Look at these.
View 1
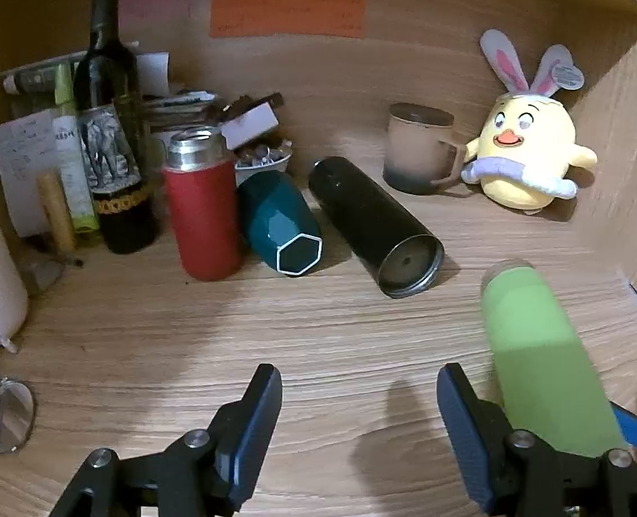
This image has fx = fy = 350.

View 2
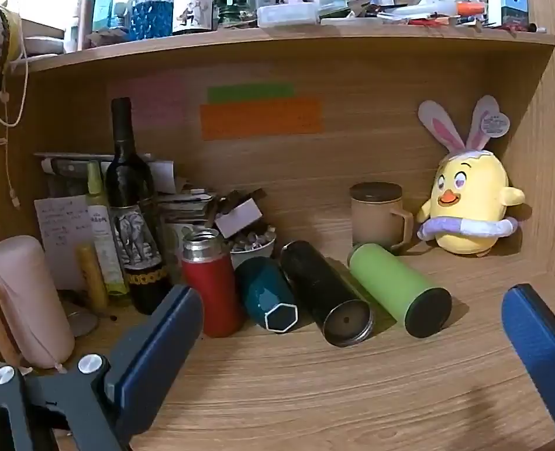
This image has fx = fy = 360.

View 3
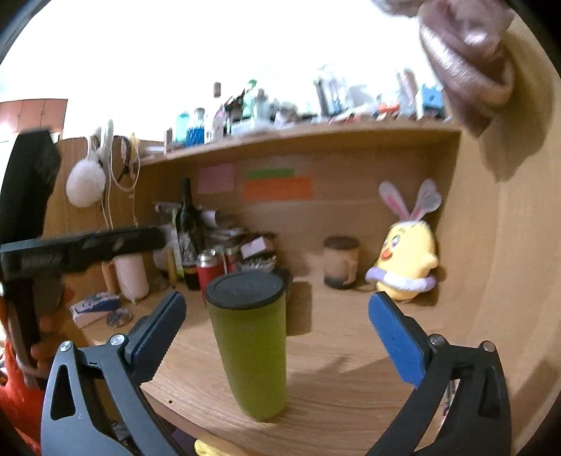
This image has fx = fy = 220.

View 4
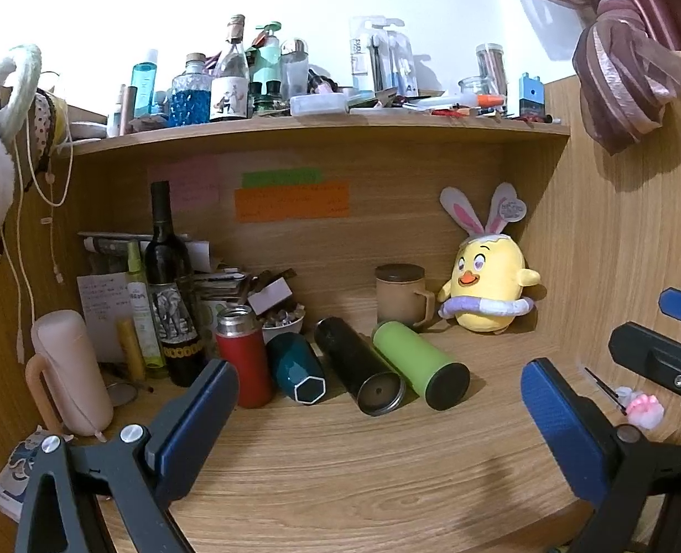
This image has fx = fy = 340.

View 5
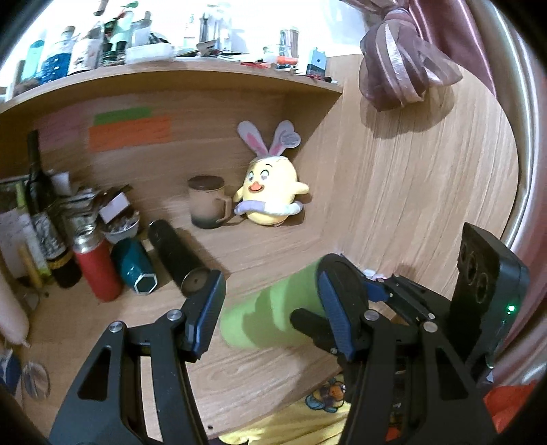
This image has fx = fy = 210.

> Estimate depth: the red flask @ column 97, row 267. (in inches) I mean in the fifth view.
Along the camera's viewing axis, the red flask @ column 97, row 267 is 9.2 inches out.
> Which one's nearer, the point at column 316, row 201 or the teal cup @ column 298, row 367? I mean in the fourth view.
Depth-wise, of the point at column 316, row 201 and the teal cup @ column 298, row 367, the nearer is the teal cup @ column 298, row 367.
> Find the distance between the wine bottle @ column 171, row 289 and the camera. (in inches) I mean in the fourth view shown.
The estimated depth of the wine bottle @ column 171, row 289 from the camera is 16.8 inches.
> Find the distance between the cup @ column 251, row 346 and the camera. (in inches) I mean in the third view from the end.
From where the picture was taken, the cup @ column 251, row 346 is about 5.9 inches away.
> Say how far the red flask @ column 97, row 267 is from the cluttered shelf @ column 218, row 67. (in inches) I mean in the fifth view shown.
A straight line from the red flask @ column 97, row 267 to the cluttered shelf @ column 218, row 67 would be 13.9 inches long.
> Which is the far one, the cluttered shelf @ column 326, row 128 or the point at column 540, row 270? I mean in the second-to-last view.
In terms of distance to the camera, between the cluttered shelf @ column 326, row 128 and the point at column 540, row 270 the larger belongs to the point at column 540, row 270.
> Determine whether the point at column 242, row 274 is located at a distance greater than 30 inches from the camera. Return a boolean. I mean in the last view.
false
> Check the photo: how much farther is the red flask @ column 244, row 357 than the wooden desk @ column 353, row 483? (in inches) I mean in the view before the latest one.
The range offset of the red flask @ column 244, row 357 beyond the wooden desk @ column 353, row 483 is 4.3 inches.
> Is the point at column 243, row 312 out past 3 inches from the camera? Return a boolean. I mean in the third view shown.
true
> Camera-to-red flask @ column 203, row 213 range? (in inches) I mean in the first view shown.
The camera is separated from the red flask @ column 203, row 213 by 10.7 inches.
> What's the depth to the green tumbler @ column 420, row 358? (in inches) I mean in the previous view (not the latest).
The green tumbler @ column 420, row 358 appears at a camera distance of 16.3 inches.
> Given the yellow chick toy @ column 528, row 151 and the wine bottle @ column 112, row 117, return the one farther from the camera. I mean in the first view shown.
As for the yellow chick toy @ column 528, row 151 and the wine bottle @ column 112, row 117, the farther away is the yellow chick toy.
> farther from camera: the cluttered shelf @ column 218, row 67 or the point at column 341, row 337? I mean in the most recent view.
Of the cluttered shelf @ column 218, row 67 and the point at column 341, row 337, the one sitting further away is the cluttered shelf @ column 218, row 67.
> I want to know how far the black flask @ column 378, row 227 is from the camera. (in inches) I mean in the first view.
In camera coordinates, the black flask @ column 378, row 227 has a depth of 11.2 inches.
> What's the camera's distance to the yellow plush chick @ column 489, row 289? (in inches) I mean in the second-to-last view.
The camera is separated from the yellow plush chick @ column 489, row 289 by 21.0 inches.
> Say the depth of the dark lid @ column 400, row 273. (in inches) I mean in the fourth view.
The dark lid @ column 400, row 273 appears at a camera distance of 23.6 inches.
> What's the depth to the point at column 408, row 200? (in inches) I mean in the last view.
The point at column 408, row 200 has a depth from the camera of 12.5 inches.
